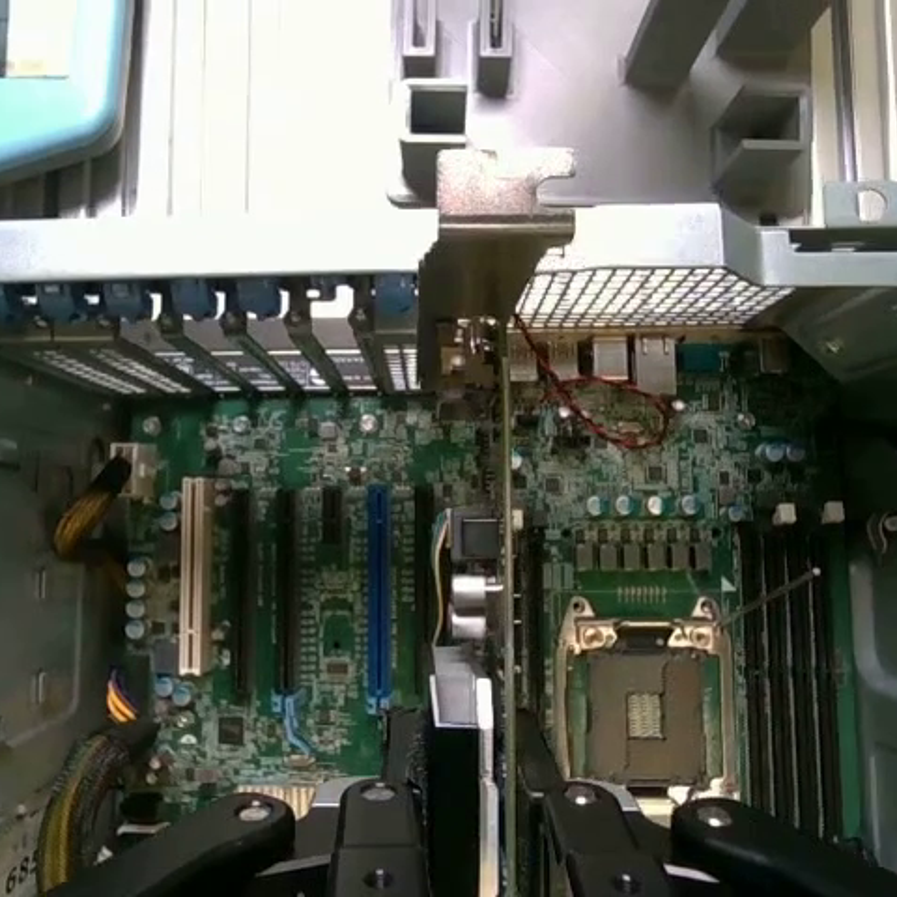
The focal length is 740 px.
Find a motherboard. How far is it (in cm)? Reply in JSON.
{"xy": [681, 612], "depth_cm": 32.4}
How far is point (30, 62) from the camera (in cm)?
34.0
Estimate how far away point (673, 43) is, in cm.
33.0
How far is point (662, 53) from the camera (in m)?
0.339
